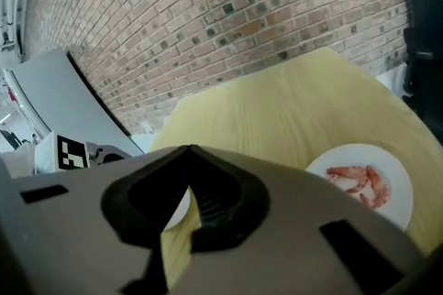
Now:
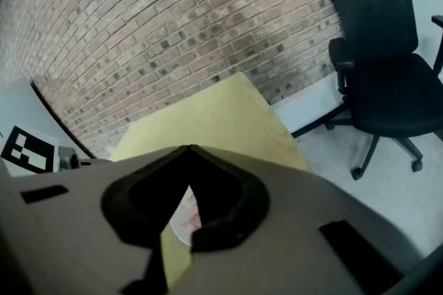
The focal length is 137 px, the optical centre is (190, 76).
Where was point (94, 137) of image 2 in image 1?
[129, 111]
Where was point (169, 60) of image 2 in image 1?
[230, 28]
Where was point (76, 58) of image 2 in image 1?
[118, 23]
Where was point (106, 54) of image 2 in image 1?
[155, 18]
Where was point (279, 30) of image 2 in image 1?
[354, 9]
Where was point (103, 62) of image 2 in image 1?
[149, 28]
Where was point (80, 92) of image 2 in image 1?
[120, 61]
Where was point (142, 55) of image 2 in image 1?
[199, 20]
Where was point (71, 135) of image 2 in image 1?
[105, 108]
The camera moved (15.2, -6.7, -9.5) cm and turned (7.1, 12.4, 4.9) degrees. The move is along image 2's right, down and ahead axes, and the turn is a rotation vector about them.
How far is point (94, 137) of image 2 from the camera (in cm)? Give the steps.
Same point in image 1: (129, 111)
Lens distortion: too large to triangulate
Estimated depth ~ 107.2 cm
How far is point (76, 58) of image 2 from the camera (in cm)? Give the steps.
Same point in image 1: (118, 23)
Lens distortion: too large to triangulate
Estimated depth ~ 77.5 cm
